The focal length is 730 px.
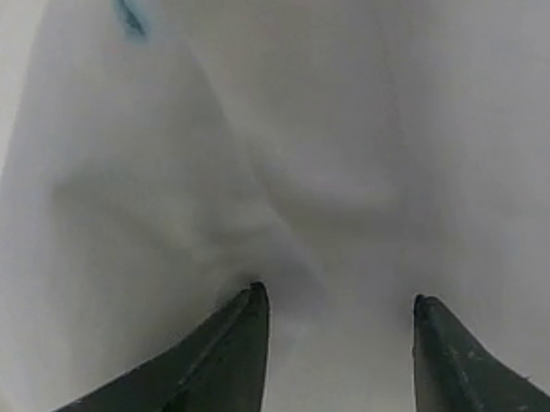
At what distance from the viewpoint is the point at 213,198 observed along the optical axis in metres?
0.149

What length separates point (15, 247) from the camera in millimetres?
161

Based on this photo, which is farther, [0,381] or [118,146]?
[0,381]

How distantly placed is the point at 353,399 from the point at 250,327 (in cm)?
4.7

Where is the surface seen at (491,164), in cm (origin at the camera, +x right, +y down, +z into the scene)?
(4.4, -0.8, 14.6)

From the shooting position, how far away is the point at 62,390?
0.166 m

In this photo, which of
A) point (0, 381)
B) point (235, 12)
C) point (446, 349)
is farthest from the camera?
point (0, 381)

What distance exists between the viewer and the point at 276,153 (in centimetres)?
14.5

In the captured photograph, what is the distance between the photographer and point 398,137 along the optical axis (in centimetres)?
14.4

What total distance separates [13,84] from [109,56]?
0.075 feet

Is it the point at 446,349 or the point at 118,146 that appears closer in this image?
the point at 446,349

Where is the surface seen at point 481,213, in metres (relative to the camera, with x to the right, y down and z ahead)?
(0.043, 0.002, 0.149)

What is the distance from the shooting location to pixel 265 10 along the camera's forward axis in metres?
0.138

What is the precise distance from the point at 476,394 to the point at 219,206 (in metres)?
0.074

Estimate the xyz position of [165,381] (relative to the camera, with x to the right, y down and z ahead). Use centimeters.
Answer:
(-1.4, 2.3, 9.7)

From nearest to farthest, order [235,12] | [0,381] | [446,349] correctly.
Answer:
[446,349] < [235,12] < [0,381]

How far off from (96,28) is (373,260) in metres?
0.071

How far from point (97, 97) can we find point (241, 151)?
2.9 cm

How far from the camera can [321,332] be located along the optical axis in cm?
15.8

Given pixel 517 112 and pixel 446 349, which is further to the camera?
pixel 517 112

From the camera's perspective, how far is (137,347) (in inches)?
6.25

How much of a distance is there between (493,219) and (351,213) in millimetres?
30

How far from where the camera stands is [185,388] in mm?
94
